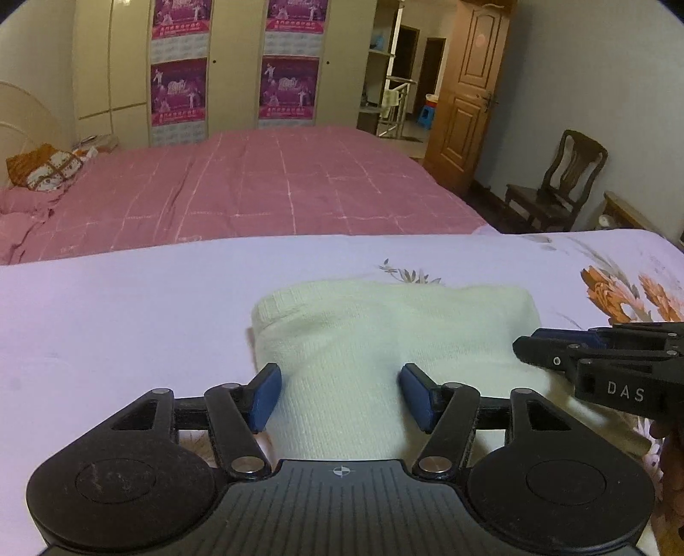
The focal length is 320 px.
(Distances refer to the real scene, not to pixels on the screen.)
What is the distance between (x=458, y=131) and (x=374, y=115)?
81.4 centimetres

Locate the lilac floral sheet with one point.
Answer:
[128,317]

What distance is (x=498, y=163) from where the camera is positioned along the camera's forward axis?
243.2 cm

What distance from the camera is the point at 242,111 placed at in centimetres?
177.6

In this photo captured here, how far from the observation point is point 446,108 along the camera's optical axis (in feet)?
8.713

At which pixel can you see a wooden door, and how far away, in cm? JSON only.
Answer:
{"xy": [470, 94], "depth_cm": 224.3}

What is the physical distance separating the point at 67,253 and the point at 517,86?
307.0 centimetres

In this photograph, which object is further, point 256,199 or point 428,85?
point 428,85

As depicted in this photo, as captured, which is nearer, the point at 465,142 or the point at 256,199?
the point at 256,199

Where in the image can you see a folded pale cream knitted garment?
(385, 338)

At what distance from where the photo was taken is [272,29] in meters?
1.437

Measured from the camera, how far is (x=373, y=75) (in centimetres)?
212.1

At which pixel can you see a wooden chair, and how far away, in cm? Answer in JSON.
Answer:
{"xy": [560, 180], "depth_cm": 182.3}

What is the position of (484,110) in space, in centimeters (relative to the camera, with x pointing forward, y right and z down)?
(211.5, 119.2, -150.6)

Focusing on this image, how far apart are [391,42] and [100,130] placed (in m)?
2.253

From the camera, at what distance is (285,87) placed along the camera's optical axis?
1747mm

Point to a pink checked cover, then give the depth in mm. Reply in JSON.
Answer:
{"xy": [265, 188], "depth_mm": 931}

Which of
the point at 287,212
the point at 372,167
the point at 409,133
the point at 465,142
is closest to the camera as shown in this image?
the point at 287,212

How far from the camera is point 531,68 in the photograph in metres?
1.755

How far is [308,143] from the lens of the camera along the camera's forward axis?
1.340 meters

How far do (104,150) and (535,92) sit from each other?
124.57 inches

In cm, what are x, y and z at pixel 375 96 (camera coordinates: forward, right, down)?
(232.5, 30.4, -166.5)
